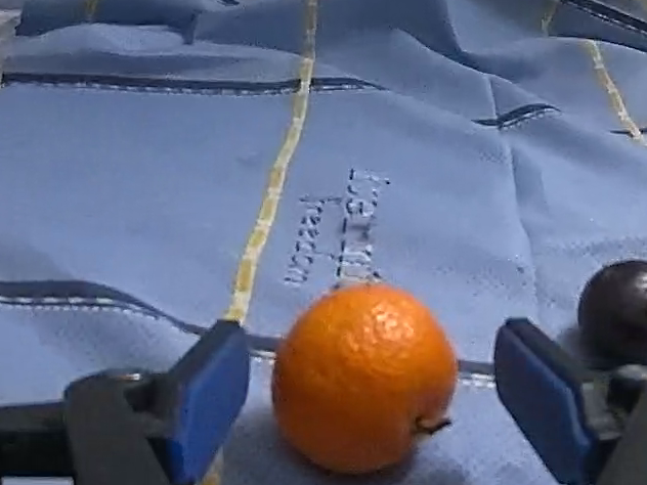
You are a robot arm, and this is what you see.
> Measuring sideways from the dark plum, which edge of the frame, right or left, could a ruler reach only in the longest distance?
left
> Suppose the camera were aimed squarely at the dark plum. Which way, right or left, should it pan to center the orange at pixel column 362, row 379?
left
